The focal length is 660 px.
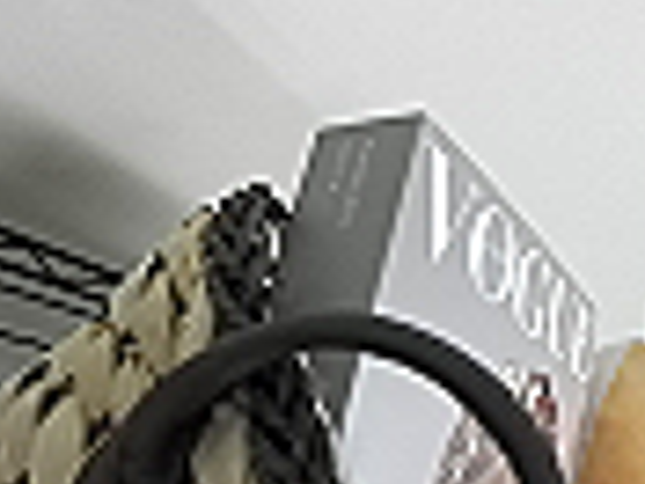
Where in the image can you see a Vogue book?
(472, 275)

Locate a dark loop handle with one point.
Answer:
(348, 341)

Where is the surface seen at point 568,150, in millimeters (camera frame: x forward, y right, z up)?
(590, 229, 85)

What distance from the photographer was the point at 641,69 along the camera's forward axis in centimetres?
54.1

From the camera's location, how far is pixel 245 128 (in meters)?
0.476

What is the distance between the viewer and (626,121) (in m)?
0.582

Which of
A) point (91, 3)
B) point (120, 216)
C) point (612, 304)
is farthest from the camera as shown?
point (612, 304)

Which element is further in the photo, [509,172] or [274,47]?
[509,172]

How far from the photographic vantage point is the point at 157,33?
0.406 m

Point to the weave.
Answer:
[18, 458]

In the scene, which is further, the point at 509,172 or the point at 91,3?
the point at 509,172

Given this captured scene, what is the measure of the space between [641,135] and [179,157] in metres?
0.428

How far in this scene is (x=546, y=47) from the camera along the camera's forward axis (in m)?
0.498

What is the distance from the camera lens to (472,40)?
1.561 ft

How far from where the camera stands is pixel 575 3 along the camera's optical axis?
1.564 ft

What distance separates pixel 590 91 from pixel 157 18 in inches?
13.98

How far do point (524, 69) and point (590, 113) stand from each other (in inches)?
3.86

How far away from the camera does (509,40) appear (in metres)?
0.485

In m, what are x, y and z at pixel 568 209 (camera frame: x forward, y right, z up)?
(0.654, 0.254, 0.034)

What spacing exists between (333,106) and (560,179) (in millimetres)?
262
